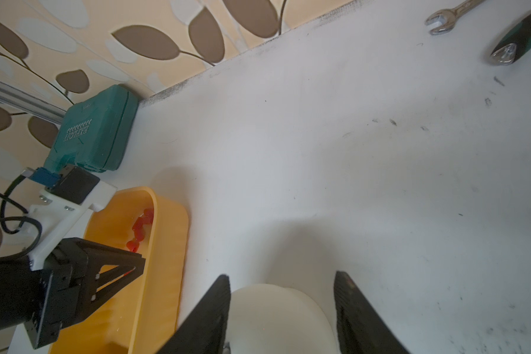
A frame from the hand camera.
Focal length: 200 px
<question>How far does the arm still need to advance before the fingertips are even with the yellow tray at (137, 334)? No need to be exact. Write numbers in words.</question>
<answer>fifty-four millimetres</answer>
<question>Would lining up on the yellow tray at (137, 334) mean heading right? Reply YES or NO.</question>
<answer>NO</answer>
<question>Q: Based on the wrist camera image, which vertical direction must the end effector shift to point directly at the yellow tray at (137, 334)?</question>
<answer>down</answer>
